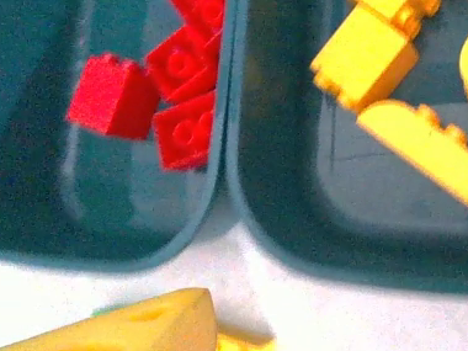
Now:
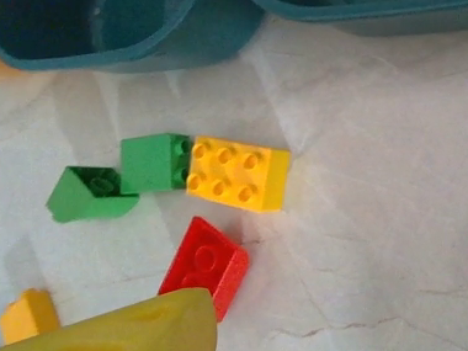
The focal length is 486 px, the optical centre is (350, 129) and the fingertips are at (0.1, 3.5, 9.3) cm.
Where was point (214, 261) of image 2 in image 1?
out of view
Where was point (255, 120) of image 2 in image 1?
[239, 300]
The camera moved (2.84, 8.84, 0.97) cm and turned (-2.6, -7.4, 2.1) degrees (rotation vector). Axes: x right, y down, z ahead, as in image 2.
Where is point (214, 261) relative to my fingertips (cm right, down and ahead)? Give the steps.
Match in image 1: out of view, so can't triangulate
Estimated depth: about 23.9 cm
Right of the camera = (x - centre x) * depth / focal length = (214 - 350) * 23.9 / 486 = -6.7 cm
Down from the camera = (y - centre y) * depth / focal length = (261 - 129) * 23.9 / 486 = 6.5 cm
Offset = (right, down, depth) - fingertips = (-6.7, 6.5, 23.9) - (0.1, 3.5, 9.3) = (-6.8, 3.0, 14.6) cm
Between the fingers? no
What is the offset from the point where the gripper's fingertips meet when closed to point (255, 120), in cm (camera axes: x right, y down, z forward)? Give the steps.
Match in image 1: (239, 300)
Lens distortion: small
Corrected for the turn = (239, 300) rotated by (2.6, 7.4, -2.1) degrees = (310, 275)
Disparity in y = 275 - 120 = 155 px
Pixels from centre = 275 - 129 = 146 px
Depth = (focal length * move down - pixels from centre * move ahead) / disparity = (486 * 8.84 - 146 * 0.97) / 155 = (4296.24 - 141.62) / 155 = 4154.62 / 155 = 26.8 cm
Right of the camera = (x - centre x) * depth / focal length = (255 - 350) * 26.8 / 486 = -5.2 cm
Down from the camera = (y - centre y) * depth / focal length = (120 - 129) * 26.8 / 486 = -0.5 cm
Offset = (right, down, depth) - fingertips = (-5.2, -0.5, 26.8) - (0.1, 3.5, 9.3) = (-5.3, -4.0, 17.5) cm
Between the fingers? no
